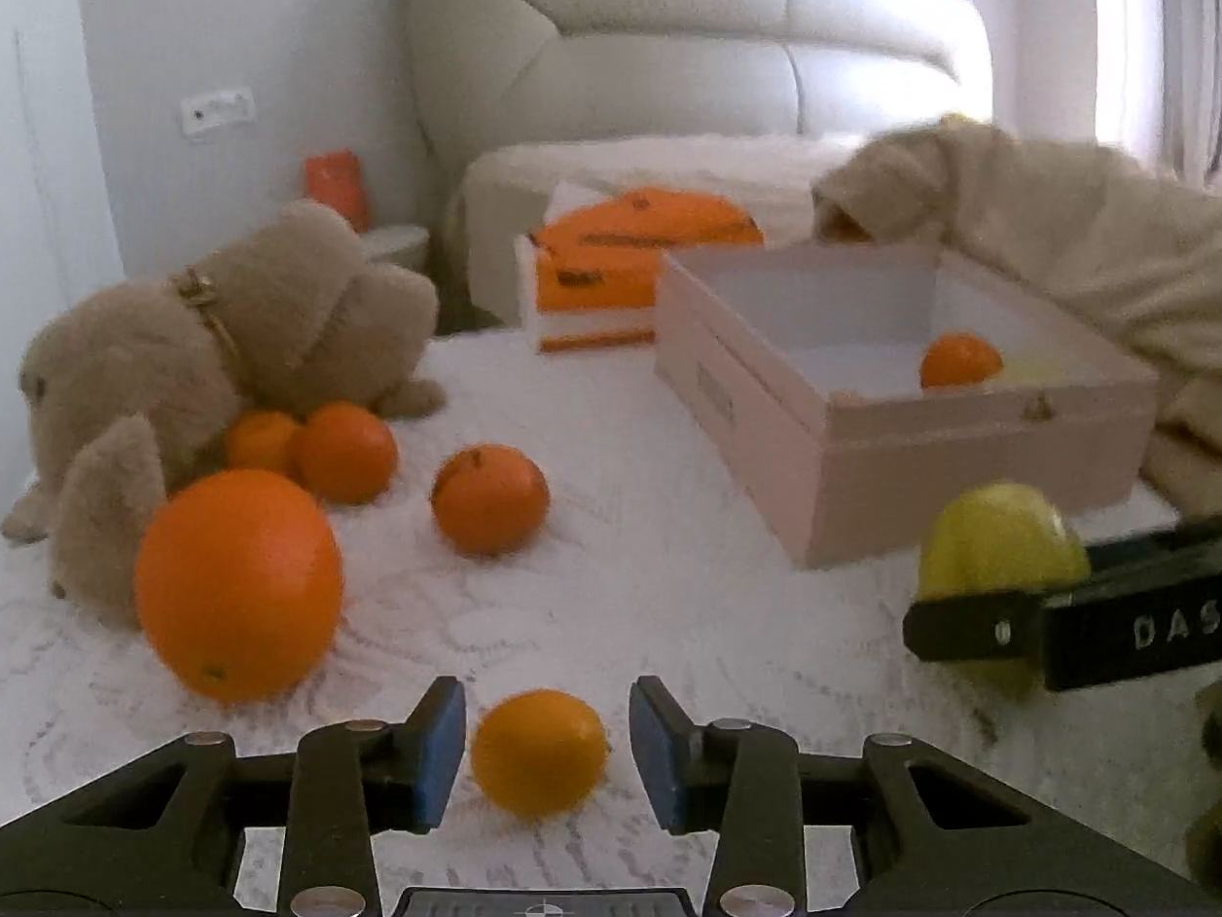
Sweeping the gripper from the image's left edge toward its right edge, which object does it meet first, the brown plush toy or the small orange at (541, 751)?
the brown plush toy
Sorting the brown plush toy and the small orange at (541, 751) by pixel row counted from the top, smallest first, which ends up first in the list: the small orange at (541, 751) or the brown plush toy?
the brown plush toy
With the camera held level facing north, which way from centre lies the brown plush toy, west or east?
west
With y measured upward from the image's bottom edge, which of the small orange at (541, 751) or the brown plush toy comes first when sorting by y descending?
the brown plush toy
